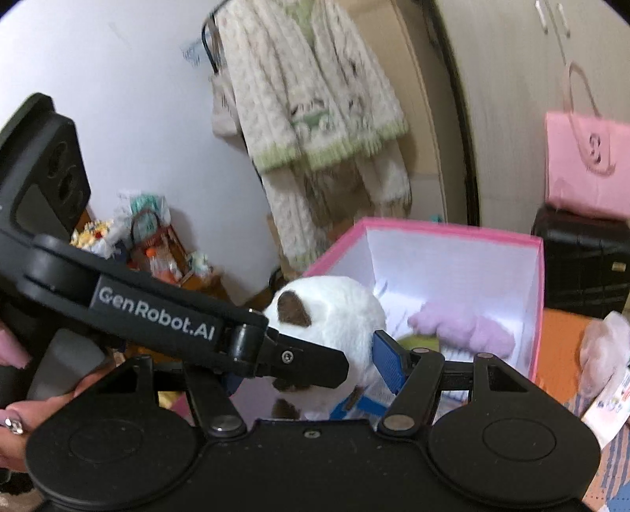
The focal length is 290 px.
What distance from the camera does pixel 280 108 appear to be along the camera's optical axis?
2.186ft

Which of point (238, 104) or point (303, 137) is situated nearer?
point (238, 104)

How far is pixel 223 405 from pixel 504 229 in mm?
1031

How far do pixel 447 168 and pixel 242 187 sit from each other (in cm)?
91.4

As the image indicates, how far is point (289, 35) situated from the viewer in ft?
2.029

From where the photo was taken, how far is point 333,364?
0.377 ft

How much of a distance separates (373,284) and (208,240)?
1084mm

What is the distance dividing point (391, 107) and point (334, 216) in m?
0.633

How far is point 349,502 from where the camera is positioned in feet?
0.117

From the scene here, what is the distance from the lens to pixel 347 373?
0.118 meters

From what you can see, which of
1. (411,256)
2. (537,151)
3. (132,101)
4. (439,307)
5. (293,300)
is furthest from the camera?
(132,101)

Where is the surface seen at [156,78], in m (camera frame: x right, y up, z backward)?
(-0.650, 0.815, -0.911)

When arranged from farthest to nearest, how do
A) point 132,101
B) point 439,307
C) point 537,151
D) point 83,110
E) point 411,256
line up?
point 132,101 → point 83,110 → point 537,151 → point 411,256 → point 439,307

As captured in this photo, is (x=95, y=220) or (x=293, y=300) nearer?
(x=293, y=300)

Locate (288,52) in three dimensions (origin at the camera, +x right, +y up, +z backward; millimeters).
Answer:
(-59, 599, -636)

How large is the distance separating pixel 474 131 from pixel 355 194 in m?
0.636

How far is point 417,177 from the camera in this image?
3.466ft

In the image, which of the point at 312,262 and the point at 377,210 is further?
the point at 377,210

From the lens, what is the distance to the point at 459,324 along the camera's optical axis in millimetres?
233

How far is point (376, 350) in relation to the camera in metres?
0.128

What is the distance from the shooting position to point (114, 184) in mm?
942

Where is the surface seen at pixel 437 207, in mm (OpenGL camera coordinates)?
(503, 259, -1073)
